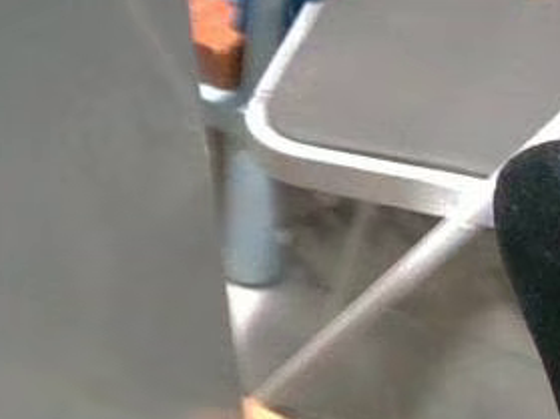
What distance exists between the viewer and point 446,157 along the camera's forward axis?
0.764 meters

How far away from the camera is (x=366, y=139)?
0.788 m

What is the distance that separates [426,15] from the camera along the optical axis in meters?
0.944

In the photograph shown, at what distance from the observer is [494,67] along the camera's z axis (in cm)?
86.8

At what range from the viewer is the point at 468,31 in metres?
0.916
